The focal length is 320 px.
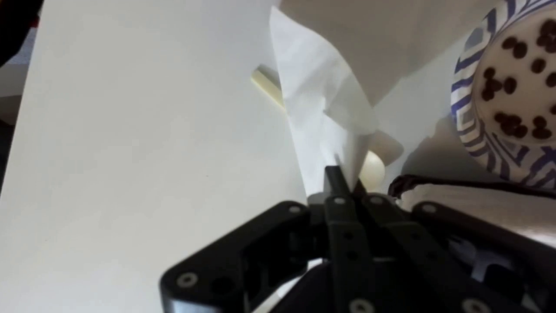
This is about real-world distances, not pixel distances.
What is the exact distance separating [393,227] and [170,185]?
0.264 metres

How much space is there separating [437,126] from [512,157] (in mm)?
57

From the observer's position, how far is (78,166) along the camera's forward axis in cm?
33.4

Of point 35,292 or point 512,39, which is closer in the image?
point 512,39

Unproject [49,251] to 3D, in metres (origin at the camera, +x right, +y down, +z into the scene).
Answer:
(-0.273, 0.111, 0.378)

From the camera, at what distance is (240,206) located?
1.042 feet

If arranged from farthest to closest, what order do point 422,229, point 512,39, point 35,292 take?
point 35,292 > point 512,39 > point 422,229

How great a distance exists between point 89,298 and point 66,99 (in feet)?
0.805

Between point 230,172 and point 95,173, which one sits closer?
point 230,172

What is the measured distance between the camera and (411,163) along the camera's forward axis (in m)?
0.277

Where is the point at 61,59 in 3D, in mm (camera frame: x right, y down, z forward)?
(-205, -92, 300)

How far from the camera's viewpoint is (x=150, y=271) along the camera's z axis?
1.189 feet

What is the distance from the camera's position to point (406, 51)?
0.823ft

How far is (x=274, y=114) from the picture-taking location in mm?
283

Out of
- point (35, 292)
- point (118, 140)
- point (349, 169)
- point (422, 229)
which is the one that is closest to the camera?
point (422, 229)

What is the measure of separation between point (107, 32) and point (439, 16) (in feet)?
0.912

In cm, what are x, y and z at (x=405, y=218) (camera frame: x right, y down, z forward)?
(4.8, 2.3, 12.1)

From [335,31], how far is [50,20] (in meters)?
0.257

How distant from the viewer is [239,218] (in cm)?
32.2

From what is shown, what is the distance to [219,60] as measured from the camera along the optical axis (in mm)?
276

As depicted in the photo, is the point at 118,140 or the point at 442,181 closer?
the point at 442,181

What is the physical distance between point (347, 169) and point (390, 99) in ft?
0.454

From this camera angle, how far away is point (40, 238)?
37.5 cm
